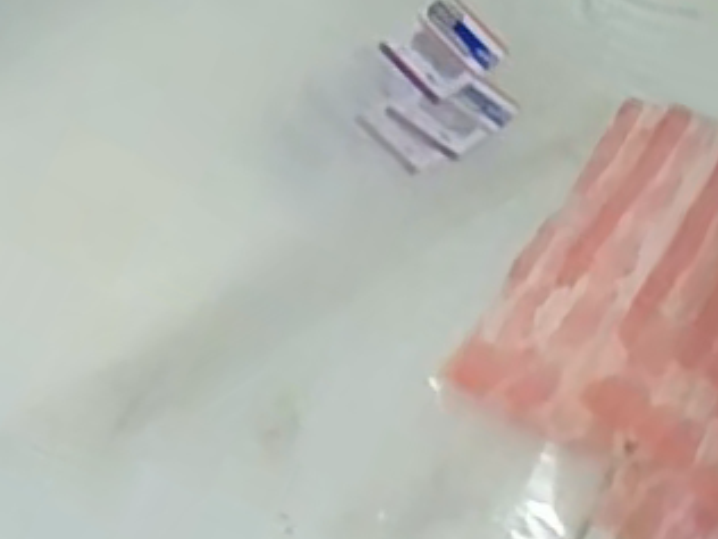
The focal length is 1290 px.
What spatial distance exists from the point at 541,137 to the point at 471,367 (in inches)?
5.54

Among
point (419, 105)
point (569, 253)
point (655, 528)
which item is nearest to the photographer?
point (655, 528)

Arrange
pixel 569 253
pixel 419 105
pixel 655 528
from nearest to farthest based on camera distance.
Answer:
pixel 655 528, pixel 569 253, pixel 419 105

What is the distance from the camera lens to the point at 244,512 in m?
0.567

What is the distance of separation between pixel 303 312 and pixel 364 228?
0.052 m

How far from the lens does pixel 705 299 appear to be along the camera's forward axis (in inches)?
21.82

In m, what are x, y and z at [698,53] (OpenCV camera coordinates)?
(0.182, -0.116, 0.676)

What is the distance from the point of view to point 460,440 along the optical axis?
54.9 centimetres

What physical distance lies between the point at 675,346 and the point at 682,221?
6.8cm

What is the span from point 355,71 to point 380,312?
0.485ft

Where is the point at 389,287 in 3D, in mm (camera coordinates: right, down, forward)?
(14, 8, 602)

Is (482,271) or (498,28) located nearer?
(482,271)

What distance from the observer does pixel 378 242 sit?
62.0 cm

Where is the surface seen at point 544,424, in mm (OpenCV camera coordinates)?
(78, 65, 540)

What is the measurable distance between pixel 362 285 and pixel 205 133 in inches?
5.03

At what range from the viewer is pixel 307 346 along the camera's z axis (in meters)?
0.596

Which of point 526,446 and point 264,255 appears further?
point 264,255

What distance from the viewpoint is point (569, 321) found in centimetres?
56.2

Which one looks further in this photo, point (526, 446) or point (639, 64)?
point (639, 64)

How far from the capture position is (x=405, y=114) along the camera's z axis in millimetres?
661

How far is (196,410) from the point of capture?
1.956 feet

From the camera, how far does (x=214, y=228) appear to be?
64.0 centimetres

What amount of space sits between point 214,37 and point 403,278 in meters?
0.188
